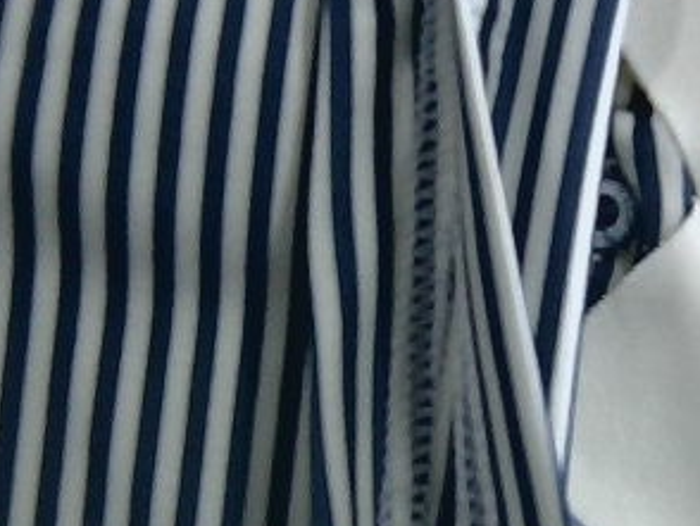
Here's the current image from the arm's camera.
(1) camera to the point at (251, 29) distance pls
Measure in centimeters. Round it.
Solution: The point at (251, 29) appears at a camera distance of 16 centimeters.
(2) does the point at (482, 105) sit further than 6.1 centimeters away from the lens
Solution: Yes
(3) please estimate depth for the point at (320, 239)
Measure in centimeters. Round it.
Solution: Seen from the camera, the point at (320, 239) lies at a depth of 15 centimeters.
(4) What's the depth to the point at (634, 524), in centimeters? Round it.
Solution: The point at (634, 524) is at a depth of 15 centimeters.
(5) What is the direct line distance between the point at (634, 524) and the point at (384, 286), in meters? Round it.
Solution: The real-world distance between the point at (634, 524) and the point at (384, 286) is approximately 0.05 meters.
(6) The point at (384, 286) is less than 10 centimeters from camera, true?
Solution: No
